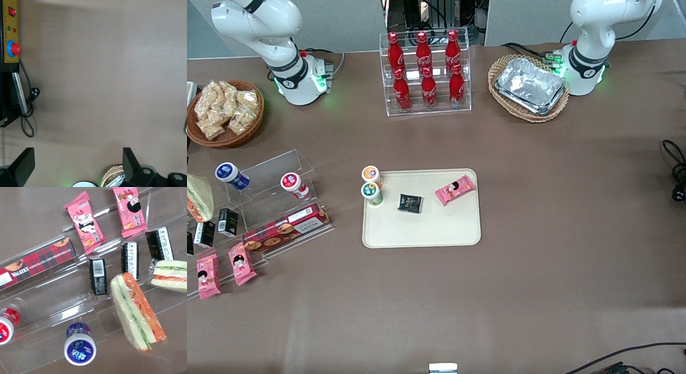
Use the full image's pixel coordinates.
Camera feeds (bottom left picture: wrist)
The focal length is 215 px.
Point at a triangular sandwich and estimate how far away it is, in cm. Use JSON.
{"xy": [137, 311], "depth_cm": 37.0}
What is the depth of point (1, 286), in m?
0.458
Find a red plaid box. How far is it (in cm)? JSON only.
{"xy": [24, 268], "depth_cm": 44.9}
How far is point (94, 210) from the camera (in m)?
0.521
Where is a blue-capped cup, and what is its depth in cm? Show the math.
Location: (80, 345)
Edges: (64, 344), (95, 344)
Size in pixels = 95 − 64 = 31 px
Real size ≈ 5.2 cm
Depth = focal length × real size ÷ size in pixels = 215 × 5.2 ÷ 31 = 36.1 cm
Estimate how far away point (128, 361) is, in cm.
63.4
